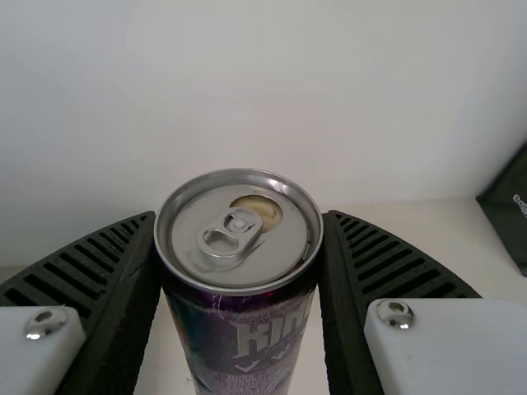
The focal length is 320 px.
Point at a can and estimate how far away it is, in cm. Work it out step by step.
Pixel: (239, 230)
Opposite edges: (161, 281), (315, 281)
Size in the image = 315 - 161 = 154 px
Real size ≈ 5.0 cm
Depth = focal length · real size / size in the image = 320 · 5.0 / 154 = 10.4 cm
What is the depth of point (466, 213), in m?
0.451
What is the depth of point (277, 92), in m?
0.320
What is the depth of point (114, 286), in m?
0.085
